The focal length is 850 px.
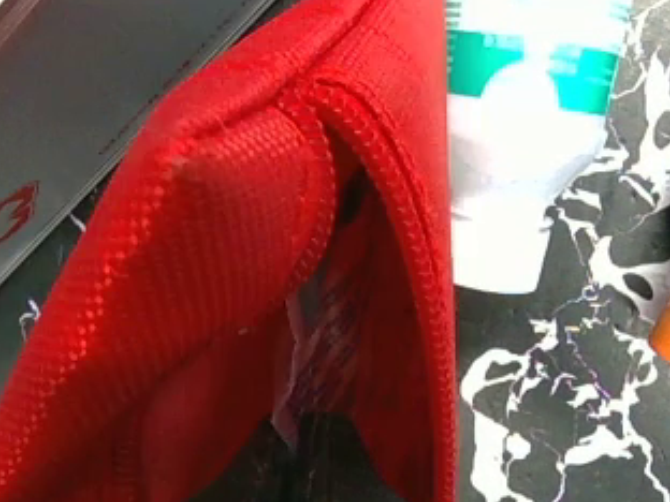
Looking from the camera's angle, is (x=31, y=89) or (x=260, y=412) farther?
(x=31, y=89)

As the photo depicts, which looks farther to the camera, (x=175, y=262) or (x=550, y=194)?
(x=550, y=194)

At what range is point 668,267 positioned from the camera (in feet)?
0.760

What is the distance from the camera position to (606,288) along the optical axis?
23.6cm

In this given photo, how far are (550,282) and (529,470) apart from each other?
0.059 m

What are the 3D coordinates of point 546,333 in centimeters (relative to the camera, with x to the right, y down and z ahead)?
(6.1, 2.4, 24.2)

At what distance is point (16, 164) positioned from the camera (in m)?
0.192

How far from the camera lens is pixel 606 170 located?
0.231 meters

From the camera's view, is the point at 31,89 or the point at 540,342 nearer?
the point at 31,89

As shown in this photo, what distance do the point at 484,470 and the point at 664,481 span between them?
53 millimetres

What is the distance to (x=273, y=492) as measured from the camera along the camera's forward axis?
0.358 ft

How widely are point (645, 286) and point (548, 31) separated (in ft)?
0.272

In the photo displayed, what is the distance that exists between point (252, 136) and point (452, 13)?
0.117 metres

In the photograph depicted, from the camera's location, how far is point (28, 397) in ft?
0.289

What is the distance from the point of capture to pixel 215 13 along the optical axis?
0.211m

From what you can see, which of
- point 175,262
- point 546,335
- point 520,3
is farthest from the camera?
point 546,335

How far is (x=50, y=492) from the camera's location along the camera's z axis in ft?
0.322

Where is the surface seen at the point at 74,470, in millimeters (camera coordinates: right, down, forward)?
(-31, 27, 100)

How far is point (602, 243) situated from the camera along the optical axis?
234mm

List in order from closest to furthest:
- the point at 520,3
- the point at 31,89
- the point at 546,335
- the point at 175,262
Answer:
the point at 175,262, the point at 31,89, the point at 520,3, the point at 546,335

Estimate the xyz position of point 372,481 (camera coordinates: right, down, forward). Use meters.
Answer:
(0.005, 0.029, 0.103)

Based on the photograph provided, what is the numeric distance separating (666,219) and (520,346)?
0.053 meters

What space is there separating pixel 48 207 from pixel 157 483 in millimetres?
141
